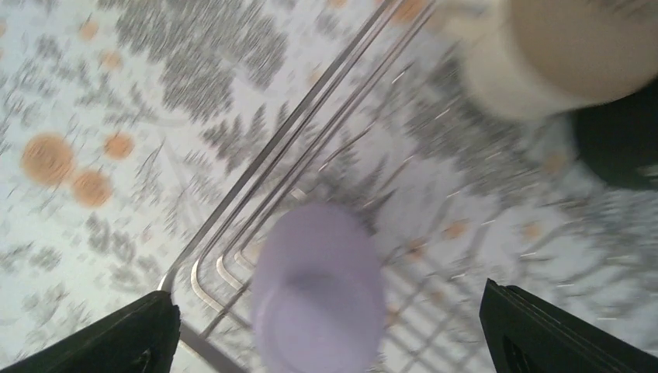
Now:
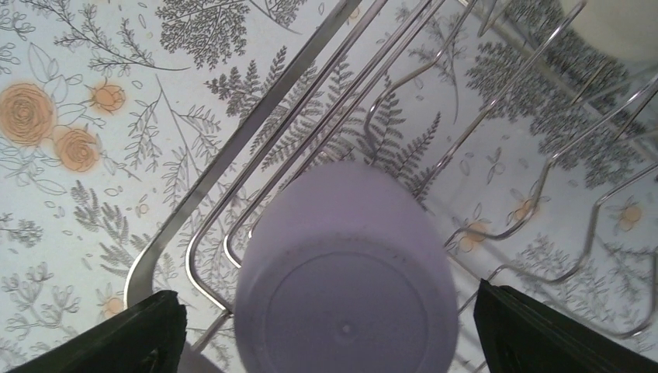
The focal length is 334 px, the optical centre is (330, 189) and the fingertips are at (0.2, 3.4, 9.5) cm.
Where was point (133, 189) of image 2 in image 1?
[139, 220]
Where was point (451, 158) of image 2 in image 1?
[395, 189]
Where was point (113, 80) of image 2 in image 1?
[123, 132]
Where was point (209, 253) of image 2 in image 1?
[206, 268]
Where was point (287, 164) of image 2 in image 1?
[269, 197]
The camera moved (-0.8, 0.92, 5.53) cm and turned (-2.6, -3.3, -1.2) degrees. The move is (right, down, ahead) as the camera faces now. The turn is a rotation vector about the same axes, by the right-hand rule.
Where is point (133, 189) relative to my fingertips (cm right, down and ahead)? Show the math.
Match in image 1: (139, 220)
Lens distortion: small
Corrected for the turn = (139, 220) rotated by (2.6, 3.3, 1.2) degrees = (164, 200)
Shift in x = 164 - 133 = 31 px
Pixels from centre = 164 - 330 = -166 px
Depth = (focal length * move right - pixels from centre * move ahead) / shift = (334 * (-0.8) - (-166) * 5.53) / 31 = (-267.2 - (-917.98)) / 31 = 650.78 / 31 = 21.0 cm
Right of the camera = (x - centre x) * depth / focal length = (133 - 330) * 21.0 / 334 = -12.4 cm
Down from the camera = (y - centre y) * depth / focal length = (189 - 189) * 21.0 / 334 = 0.0 cm
Offset = (right, down, depth) - fingertips = (-12.4, 0.0, 21.0) - (0.2, 3.4, 9.5) = (-12.6, -3.4, 11.5) cm
Between the fingers? no
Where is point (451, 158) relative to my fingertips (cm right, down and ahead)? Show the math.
Match in image 1: (395, 189)
Lens distortion: small
Corrected for the turn = (395, 189) rotated by (2.6, 3.3, 1.2) degrees = (415, 175)
Shift in x = 415 - 451 = -36 px
Pixels from centre = 415 - 330 = 85 px
Depth = (focal length * move right - pixels from centre * move ahead) / shift = (334 * (-0.8) - 85 * 5.53) / (-36) = (-267.2 - 470.05) / (-36) = -737.25 / (-36) = 20.5 cm
Right of the camera = (x - centre x) * depth / focal length = (451 - 330) * 20.5 / 334 = 7.4 cm
Down from the camera = (y - centre y) * depth / focal length = (158 - 189) * 20.5 / 334 = -1.9 cm
Offset = (right, down, depth) - fingertips = (7.4, -1.9, 20.5) - (0.2, 3.4, 9.5) = (7.2, -5.3, 11.0) cm
Between the fingers? no
